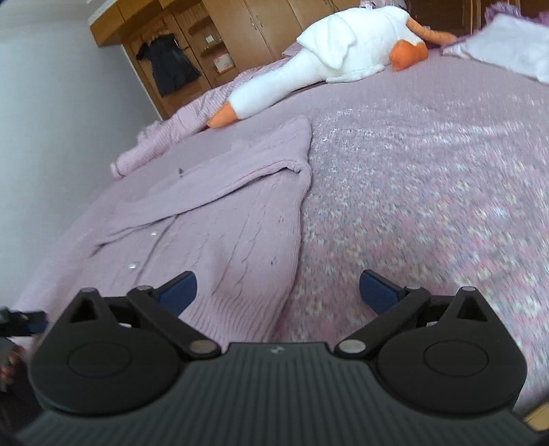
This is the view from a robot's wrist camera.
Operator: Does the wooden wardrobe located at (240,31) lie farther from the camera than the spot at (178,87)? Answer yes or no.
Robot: No
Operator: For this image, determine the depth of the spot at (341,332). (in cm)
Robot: Approximately 13.2 centimetres.
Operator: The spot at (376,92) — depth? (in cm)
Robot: Around 47.5 centimetres.
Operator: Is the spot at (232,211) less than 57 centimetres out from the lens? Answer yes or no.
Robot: Yes
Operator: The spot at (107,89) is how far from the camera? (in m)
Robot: It's about 2.424 metres away.
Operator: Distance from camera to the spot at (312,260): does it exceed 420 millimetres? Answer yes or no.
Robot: No
